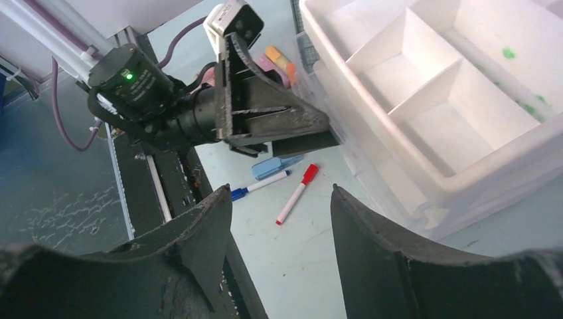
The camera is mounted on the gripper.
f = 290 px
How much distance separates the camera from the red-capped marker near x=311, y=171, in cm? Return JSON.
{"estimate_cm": 43.9}
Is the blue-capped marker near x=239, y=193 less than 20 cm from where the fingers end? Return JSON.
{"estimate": false}
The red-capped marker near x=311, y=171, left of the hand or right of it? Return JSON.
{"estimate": "right"}
